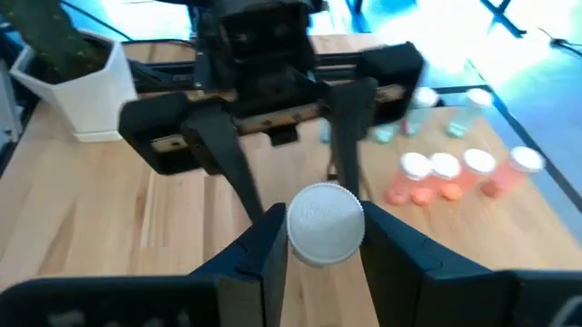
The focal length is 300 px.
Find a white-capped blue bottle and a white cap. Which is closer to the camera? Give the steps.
White-capped blue bottle: pixel (479, 99), depth: about 33.0 cm
White cap: pixel (326, 212), depth: about 9.7 cm
Compare the depths: 9.7 < 33.0
Closer: white cap
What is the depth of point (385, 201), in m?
0.314
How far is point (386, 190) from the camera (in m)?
0.317
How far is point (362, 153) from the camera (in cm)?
35.1
